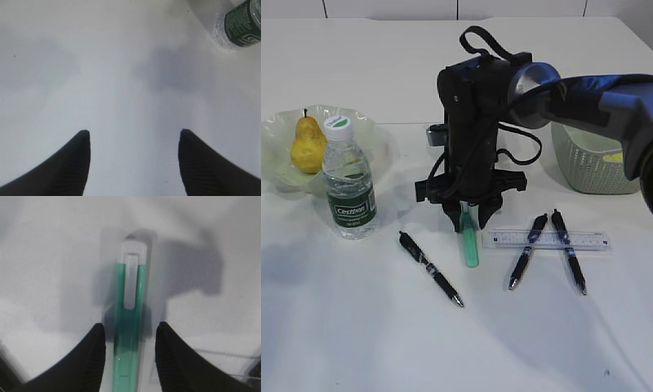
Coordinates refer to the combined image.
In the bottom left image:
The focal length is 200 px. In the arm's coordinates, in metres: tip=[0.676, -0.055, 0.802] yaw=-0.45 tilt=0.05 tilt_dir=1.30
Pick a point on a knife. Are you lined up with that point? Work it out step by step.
Knife: pixel (128, 331)
Spot straight below the gripper: (129, 328)
Gap right in the picture ≈ 0.000 m
Gap up in the picture ≈ 0.003 m
Picture right, in the arm's axes = (cos(yaw), sin(yaw)) = (cos(-0.45), sin(-0.45)) = (0.900, -0.435)
Picture up, in the arm's axes = (-sin(yaw), cos(yaw)) = (0.435, 0.900)
Move = gap right * picture right + gap up * picture up = 0.000 * (0.900, -0.435) + 0.003 * (0.435, 0.900) = (0.001, 0.003) m
New position = tip + move = (0.676, -0.055) + (0.001, 0.003) = (0.677, -0.052) m
Distance to move = sqrt(0.001^2 + 0.003^2) = 0.003 m
Lined up (within 0.02 m)? 0.003 < 0.02, so yes
